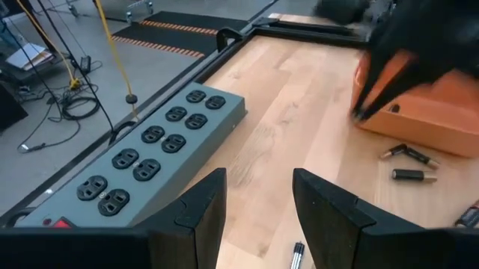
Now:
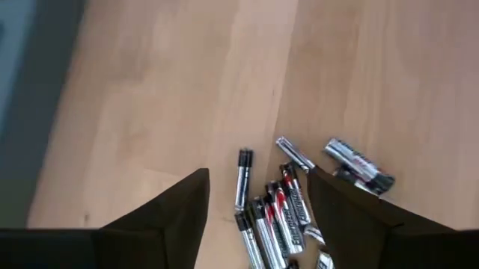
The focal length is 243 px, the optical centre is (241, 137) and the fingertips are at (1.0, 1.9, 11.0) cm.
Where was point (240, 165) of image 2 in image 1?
[295, 251]
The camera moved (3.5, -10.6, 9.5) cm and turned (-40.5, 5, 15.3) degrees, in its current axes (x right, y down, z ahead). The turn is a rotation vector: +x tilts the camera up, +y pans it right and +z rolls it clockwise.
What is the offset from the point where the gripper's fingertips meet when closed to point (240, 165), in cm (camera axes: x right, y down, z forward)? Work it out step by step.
Match in image 1: (295, 251)
Lens distortion: small
Corrected for the turn = (295, 251) rotated by (40.5, -5, -15.3) degrees = (274, 57)
Parallax in y = 57 − 165 = -108 px
Pixels from centre = 57 − 137 = -80 px
Depth = (focal length × move down − pixels from centre × move ahead) / parallax = (243 × (-10.6) − (-80) × 9.5) / (-108) = (-2575.8 − (-760)) / (-108) = -1815.8 / (-108) = 16.8 cm
Right of the camera = (x − centre x) × depth / focal length = (240 − 241) × 16.8 / 243 = -0.1 cm
Down from the camera = (y − centre y) × depth / focal length = (165 − 137) × 16.8 / 243 = 1.9 cm
Offset = (right, down, depth) − fingertips = (-0.1, 1.9, 16.8) − (1.0, 1.9, 11.0) = (-1.1, 0.0, 5.8) cm
Would closing now pinch that exact spot? no
